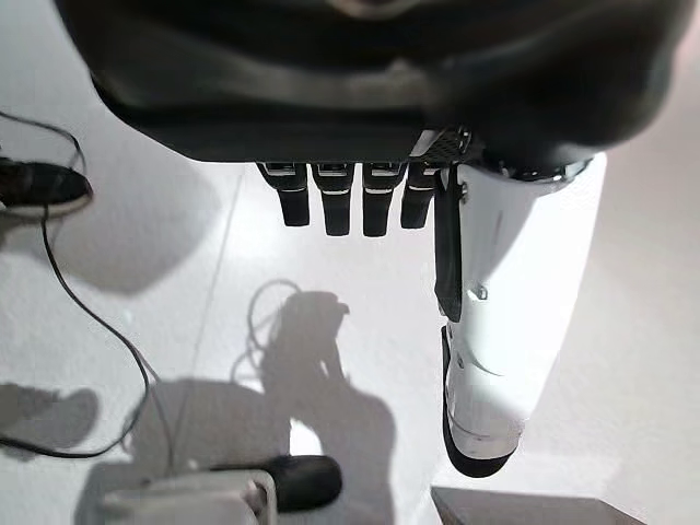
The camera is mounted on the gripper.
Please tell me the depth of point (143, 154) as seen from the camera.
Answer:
The camera is 0.677 metres from point (143, 154).
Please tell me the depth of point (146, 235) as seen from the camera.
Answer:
The camera is 0.616 metres from point (146, 235).
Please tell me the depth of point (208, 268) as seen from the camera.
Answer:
The camera is 0.607 metres from point (208, 268).
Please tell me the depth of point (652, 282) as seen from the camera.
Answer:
The camera is 0.709 metres from point (652, 282).
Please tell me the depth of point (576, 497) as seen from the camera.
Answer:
The camera is 0.545 metres from point (576, 497).
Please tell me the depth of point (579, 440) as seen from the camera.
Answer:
The camera is 0.576 metres from point (579, 440).
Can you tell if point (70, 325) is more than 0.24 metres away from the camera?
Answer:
Yes
